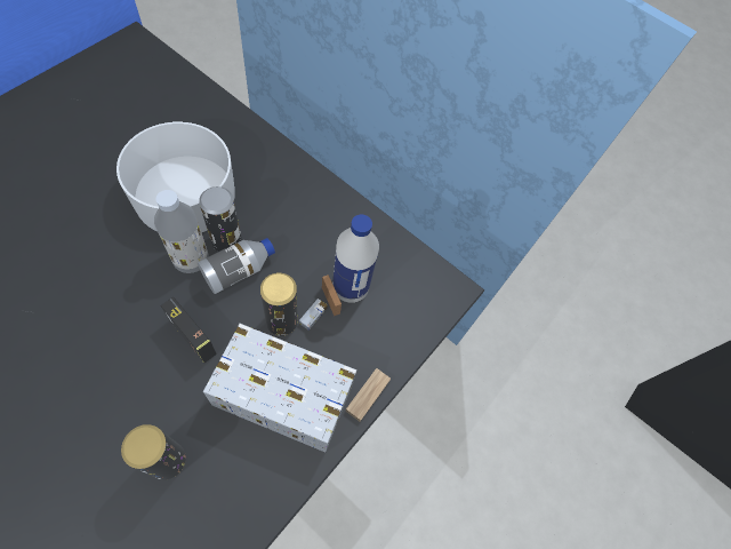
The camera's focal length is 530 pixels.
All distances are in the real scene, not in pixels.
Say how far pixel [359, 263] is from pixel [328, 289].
0.109 m.
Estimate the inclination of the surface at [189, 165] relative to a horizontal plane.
0°.
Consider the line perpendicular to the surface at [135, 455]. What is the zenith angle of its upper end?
1°.
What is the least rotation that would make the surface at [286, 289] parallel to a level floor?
1°.
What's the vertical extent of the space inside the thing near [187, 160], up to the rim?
0.086 m.
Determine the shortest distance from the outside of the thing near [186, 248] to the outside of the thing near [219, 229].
0.011 m.
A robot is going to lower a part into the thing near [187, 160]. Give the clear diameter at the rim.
0.181 m.
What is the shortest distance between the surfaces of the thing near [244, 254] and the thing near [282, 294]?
0.066 m.
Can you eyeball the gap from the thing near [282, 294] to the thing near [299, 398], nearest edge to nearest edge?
0.029 m.
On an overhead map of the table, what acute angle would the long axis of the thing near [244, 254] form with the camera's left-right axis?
34°.
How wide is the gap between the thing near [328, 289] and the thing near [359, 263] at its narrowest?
0.006 m.
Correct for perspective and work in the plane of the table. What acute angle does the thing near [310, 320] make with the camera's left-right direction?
55°.
